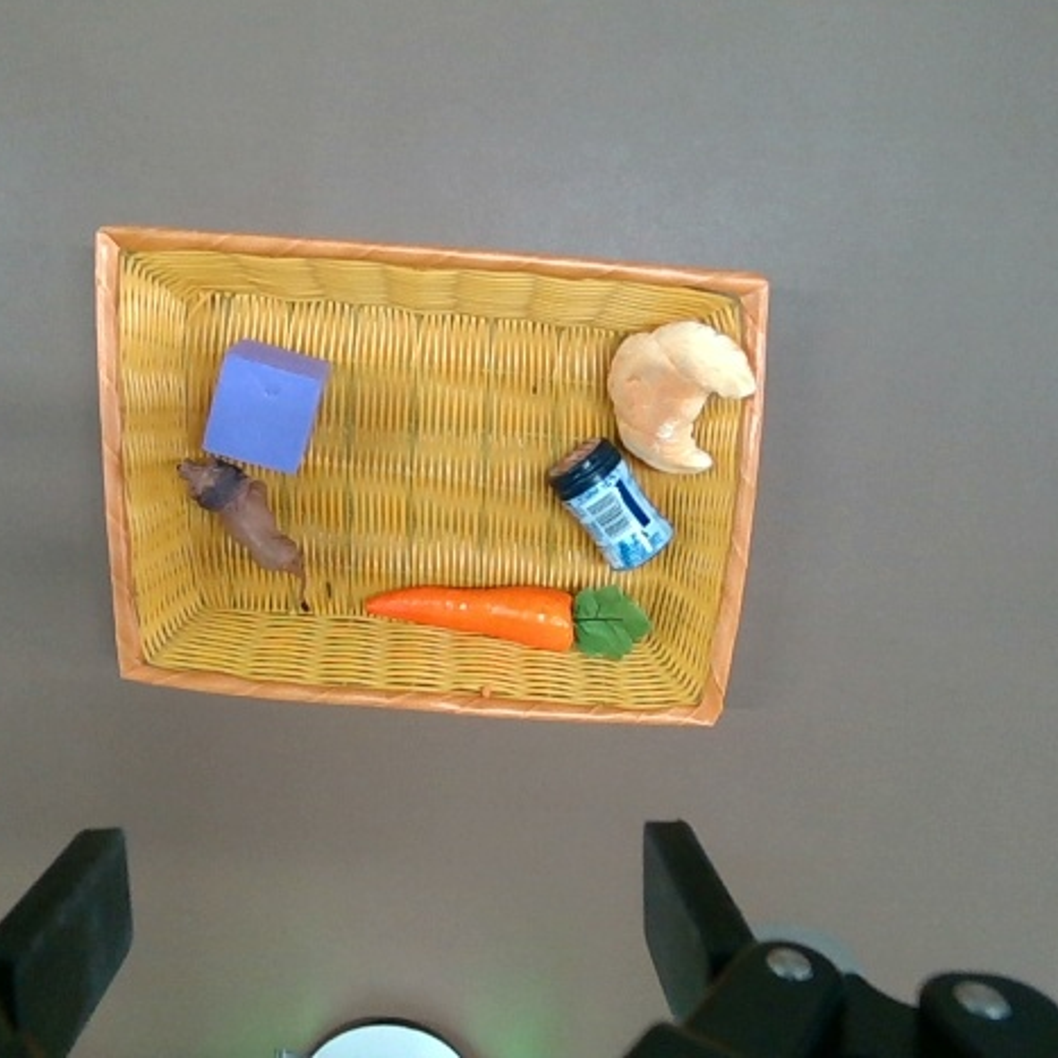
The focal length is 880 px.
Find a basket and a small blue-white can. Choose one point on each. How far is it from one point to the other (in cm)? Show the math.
Basket: at (470, 356), depth ~ 57.6 cm
Small blue-white can: at (594, 481), depth ~ 55.1 cm
Offset across the image ~ 11.3 cm
Depth offset = 57.6 - 55.1 = 2.5 cm
Distance = sqrt(offset across the image**2 + depth offset**2) = sqrt(11.3**2 + 2.5**2) = 11.6 cm
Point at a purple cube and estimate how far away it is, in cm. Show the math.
Pixel: (268, 390)
Edge pixels: (251, 464), (280, 349)
Apparent span = sqrt((280 - 251)**2 + (464 - 349)**2) = 119 px
Real span ~ 7.2 cm
Distance = focal length * real span / apparent span = 880 * 7.2 / 119 = 53.2 cm
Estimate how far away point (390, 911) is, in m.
0.662
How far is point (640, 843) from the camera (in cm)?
64.9
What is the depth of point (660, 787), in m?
0.641
